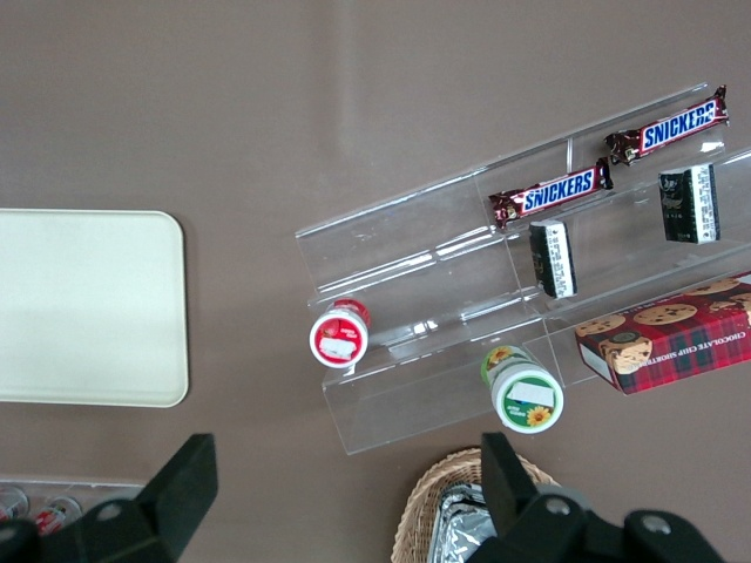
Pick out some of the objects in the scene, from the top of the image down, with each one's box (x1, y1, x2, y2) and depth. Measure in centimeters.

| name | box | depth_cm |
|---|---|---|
| clear plastic organizer | [297, 84, 751, 453] | 56.3 |
| chocolate bar | [489, 158, 613, 229] | 48.1 |
| chocolate bar | [529, 219, 576, 298] | 42.7 |
| white cup green lid | [482, 346, 563, 434] | 34.5 |
| wicker basket | [391, 448, 559, 563] | 57.7 |
| silver foil packet | [427, 483, 496, 563] | 51.5 |

